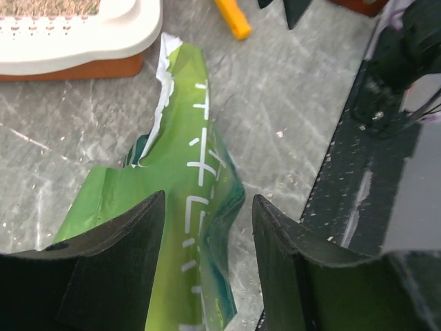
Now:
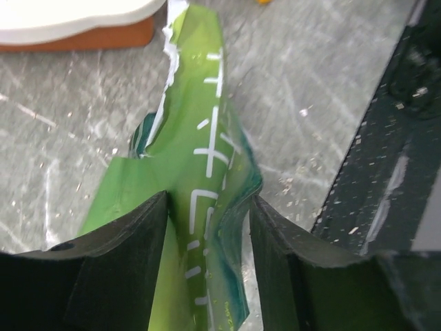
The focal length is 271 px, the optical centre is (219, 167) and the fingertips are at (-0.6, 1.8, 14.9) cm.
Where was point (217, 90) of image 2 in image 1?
[205, 114]
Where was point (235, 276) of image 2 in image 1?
[223, 278]
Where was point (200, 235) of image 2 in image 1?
[195, 234]
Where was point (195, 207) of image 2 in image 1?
[190, 210]
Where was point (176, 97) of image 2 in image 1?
[169, 117]
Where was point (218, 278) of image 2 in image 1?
[209, 276]
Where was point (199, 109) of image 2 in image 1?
[190, 129]
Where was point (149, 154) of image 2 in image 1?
[143, 165]
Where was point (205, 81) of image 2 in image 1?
[194, 106]
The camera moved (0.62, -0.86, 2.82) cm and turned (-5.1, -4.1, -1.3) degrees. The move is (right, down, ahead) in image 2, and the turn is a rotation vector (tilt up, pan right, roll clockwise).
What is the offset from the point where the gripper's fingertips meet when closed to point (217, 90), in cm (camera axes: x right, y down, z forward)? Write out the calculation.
In image 1: (205, 114)
Lens distortion: small
Corrected for the turn = (205, 114) rotated by (5.1, 4.1, 1.3) degrees = (226, 88)
Shift in x = 226 - 217 = 9 px, too small to triangulate
Depth by eye ~ 15.8 cm
Right of the camera = (x - centre x) * depth / focal length = (217 - 219) * 15.8 / 271 = -0.1 cm
Down from the camera = (y - centre y) * depth / focal length = (90 - 167) * 15.8 / 271 = -4.5 cm
Offset = (right, down, depth) - fingertips = (-0.1, -4.5, 15.8) - (-0.6, 1.8, 14.9) = (0.5, -6.3, 0.9) cm
Between the fingers? no
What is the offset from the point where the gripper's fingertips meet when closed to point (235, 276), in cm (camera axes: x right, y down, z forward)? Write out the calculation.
In image 1: (223, 278)
Lens distortion: small
Corrected for the turn = (223, 278) rotated by (5.1, 4.1, 1.3) degrees = (240, 251)
Shift in y = 251 - 276 = -25 px
Pixels from centre = 251 - 167 = 84 px
Depth = (focal length * move down - pixels from centre * move ahead) / shift = (271 * (-0.86) - 84 * 2.82) / (-25) = (-233.06 - 236.88) / (-25) = -469.94 / (-25) = 18.8 cm
Right of the camera = (x - centre x) * depth / focal length = (235 - 219) * 18.8 / 271 = 1.1 cm
Down from the camera = (y - centre y) * depth / focal length = (276 - 167) * 18.8 / 271 = 7.6 cm
Offset = (right, down, depth) - fingertips = (1.1, 7.6, 18.8) - (-0.6, 1.8, 14.9) = (1.7, 5.8, 3.9) cm
Between the fingers? no
